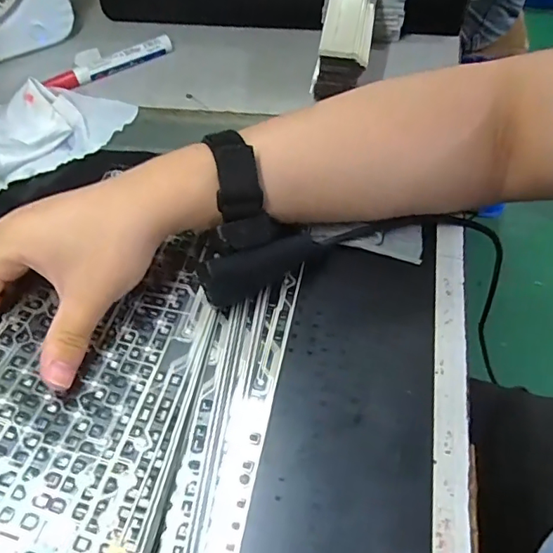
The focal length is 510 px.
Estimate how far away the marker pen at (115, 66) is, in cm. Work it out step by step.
Edges: (47, 87), (171, 40)
True span across the view: about 13.0 cm
Span in the image = sqrt((171 - 47)^2 + (87 - 40)^2) = 133 px
Distance from the camera = focal length * true span / span in the image = 510 * 13.0 / 133 = 49.8 cm
